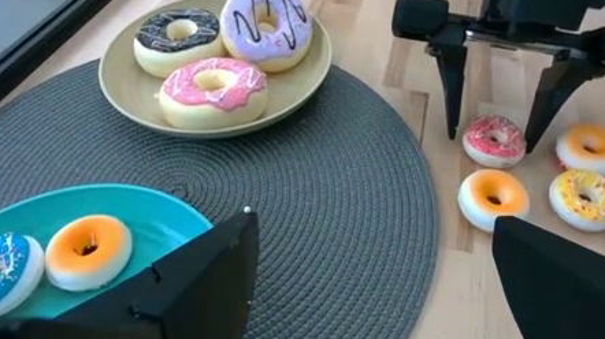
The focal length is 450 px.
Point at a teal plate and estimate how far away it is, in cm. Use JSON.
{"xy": [163, 220], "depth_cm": 28.6}
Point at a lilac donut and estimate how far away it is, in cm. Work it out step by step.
Pixel: (266, 22)
Edges: (225, 7), (310, 46)
Apparent span = sqrt((310 - 225)**2 + (46 - 7)**2) = 94 px
Real span ~ 8.0 cm
Distance = focal length * real span / apparent span = 450 * 8.0 / 94 = 38.3 cm
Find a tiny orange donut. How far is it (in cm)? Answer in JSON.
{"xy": [492, 197], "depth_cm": 31.7}
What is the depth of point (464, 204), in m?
0.306
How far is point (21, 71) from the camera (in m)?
0.396
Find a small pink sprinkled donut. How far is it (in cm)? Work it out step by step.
Pixel: (494, 142)
Edges: (463, 141), (524, 141)
Apparent span = 524 - 463 = 61 px
Real span ~ 4.7 cm
Distance = focal length * real span / apparent span = 450 * 4.7 / 61 = 34.7 cm
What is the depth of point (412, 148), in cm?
35.4
